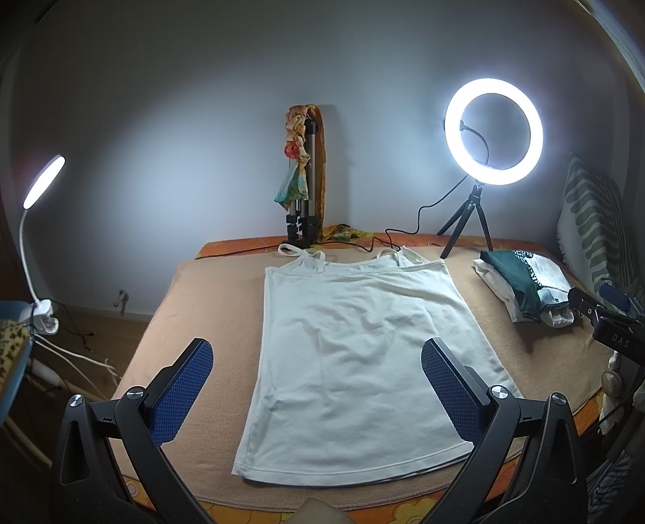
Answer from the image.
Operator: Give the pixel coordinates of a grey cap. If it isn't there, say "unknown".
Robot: unknown
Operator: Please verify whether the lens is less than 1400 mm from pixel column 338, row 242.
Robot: yes
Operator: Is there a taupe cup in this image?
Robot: no
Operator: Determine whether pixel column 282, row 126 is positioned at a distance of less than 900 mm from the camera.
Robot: yes
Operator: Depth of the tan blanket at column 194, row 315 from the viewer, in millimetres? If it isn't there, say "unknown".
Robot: 407
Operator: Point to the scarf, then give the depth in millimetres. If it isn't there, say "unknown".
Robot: column 302, row 181, 519 mm
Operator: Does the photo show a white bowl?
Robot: no
